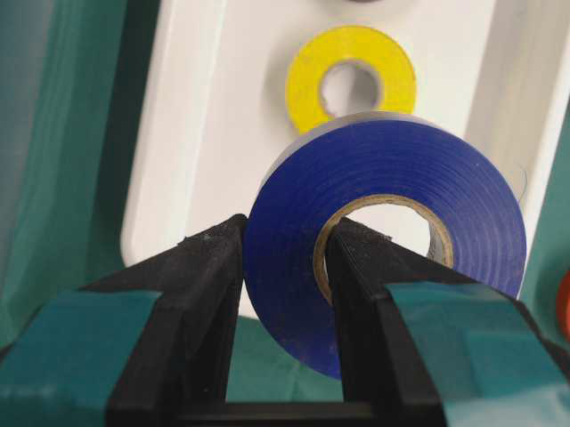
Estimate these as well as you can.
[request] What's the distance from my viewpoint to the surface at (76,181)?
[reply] 36.2 centimeters.
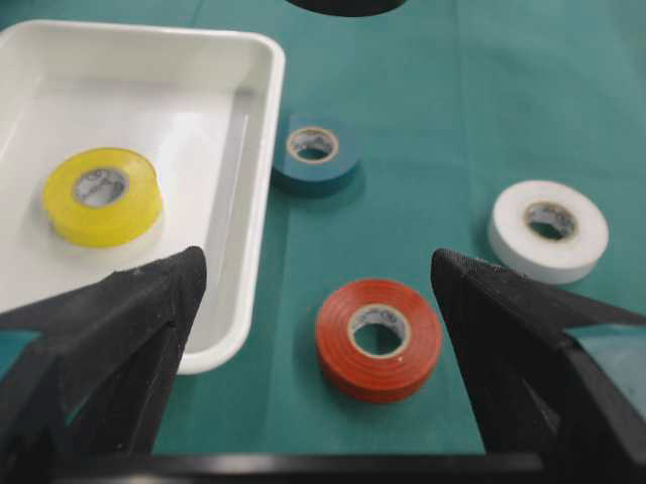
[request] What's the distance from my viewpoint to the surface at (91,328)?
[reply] 10.5 centimeters.
